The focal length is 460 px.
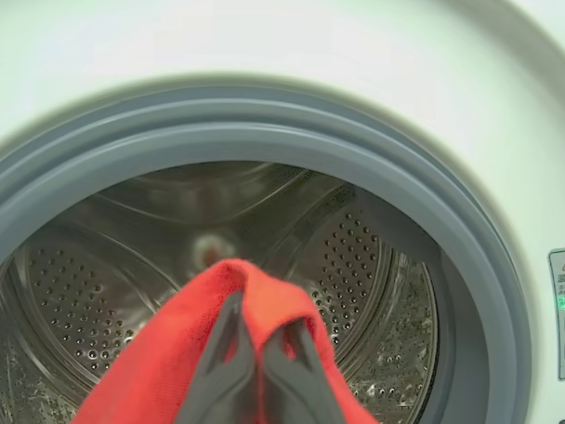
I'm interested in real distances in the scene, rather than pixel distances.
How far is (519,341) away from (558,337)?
0.03 m

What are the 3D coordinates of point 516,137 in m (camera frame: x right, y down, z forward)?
(0.104, -0.033, 0.207)

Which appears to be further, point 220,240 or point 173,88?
point 220,240

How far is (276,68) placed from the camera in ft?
0.58

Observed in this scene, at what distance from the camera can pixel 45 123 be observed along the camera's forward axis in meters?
0.16

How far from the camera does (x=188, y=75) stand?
0.17m

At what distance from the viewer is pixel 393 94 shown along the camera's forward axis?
0.19 meters

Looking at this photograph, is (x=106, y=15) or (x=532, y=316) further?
(x=532, y=316)

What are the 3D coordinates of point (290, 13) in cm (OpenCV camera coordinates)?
(0.3, -7.5, 17.4)

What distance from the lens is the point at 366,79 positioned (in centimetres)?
18.6

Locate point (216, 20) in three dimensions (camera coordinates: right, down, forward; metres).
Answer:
(-0.025, -0.070, 0.168)

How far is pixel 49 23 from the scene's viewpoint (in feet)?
0.51

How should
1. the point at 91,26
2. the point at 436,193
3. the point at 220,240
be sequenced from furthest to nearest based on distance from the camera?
the point at 220,240 → the point at 436,193 → the point at 91,26

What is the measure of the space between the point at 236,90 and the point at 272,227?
13.46 inches

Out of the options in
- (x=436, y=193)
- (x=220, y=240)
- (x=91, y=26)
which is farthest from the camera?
(x=220, y=240)

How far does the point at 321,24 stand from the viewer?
17.7 centimetres

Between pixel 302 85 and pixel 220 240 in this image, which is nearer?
pixel 302 85

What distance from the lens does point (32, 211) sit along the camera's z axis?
0.17m

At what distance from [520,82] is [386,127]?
0.200 ft

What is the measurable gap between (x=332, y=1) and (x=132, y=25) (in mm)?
75

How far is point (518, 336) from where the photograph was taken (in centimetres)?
23.3

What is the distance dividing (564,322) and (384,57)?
6.67 inches

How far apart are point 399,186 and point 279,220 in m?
0.32
